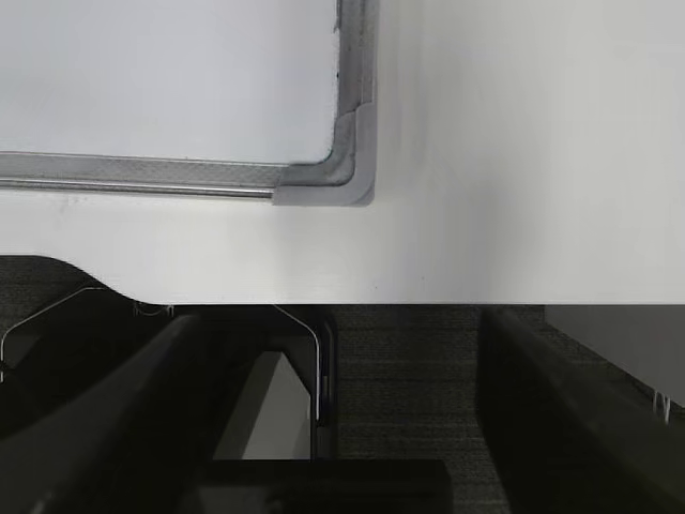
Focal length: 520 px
> Which one is deeper in the image, the surface at (369, 427) or the surface at (434, 31)?
the surface at (369, 427)
> How far is the surface at (336, 34) away from the surface at (300, 495)? Use inches. A rough figure will do. Write numbers in words.
eight inches
> Tell me how far into the scene the surface at (554, 301) sits, measured from the camera. Use inches. A rough figure will do. Write numbers in words.
ten inches
> Which one is more distant from the lens: the surface at (381, 361) or the surface at (300, 495)?
the surface at (381, 361)
